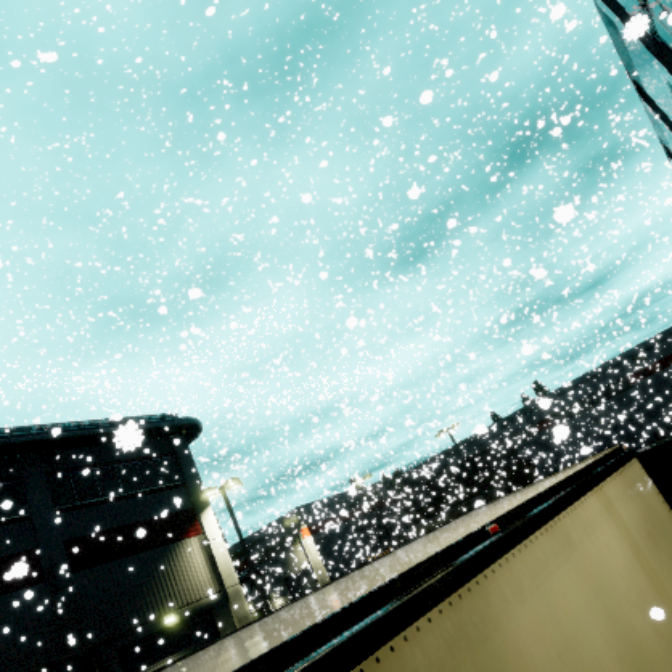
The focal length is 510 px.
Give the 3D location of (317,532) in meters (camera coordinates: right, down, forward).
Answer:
(-2.28, 22.93, 56.98)

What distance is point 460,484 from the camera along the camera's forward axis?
5446 centimetres

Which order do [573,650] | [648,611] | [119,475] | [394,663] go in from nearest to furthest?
[394,663], [573,650], [648,611], [119,475]

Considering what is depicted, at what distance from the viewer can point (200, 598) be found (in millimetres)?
22992

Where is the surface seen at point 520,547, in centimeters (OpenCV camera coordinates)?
(129, 152, 362)

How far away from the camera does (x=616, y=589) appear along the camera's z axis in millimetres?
4336

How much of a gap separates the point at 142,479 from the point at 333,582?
2232 cm

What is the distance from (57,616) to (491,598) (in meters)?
21.9

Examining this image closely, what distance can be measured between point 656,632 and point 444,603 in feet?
9.66

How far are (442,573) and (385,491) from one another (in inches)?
2789

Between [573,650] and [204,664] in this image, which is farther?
[573,650]

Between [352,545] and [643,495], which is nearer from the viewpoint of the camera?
[643,495]

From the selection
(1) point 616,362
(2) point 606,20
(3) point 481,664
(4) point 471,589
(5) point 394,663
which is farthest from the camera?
(1) point 616,362

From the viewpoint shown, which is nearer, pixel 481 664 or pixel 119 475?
pixel 481 664

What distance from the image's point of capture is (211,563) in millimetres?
24799

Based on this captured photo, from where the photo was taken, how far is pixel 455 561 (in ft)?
10.0

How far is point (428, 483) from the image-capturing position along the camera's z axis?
196 ft

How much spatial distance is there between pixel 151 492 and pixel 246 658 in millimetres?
25361

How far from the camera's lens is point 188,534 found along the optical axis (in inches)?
980

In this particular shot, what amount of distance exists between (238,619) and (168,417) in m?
11.4

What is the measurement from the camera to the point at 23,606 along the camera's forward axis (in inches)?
712

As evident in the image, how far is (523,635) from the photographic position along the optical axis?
3.03m

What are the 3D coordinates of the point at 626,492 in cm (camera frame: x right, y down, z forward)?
(329, 184, 603)
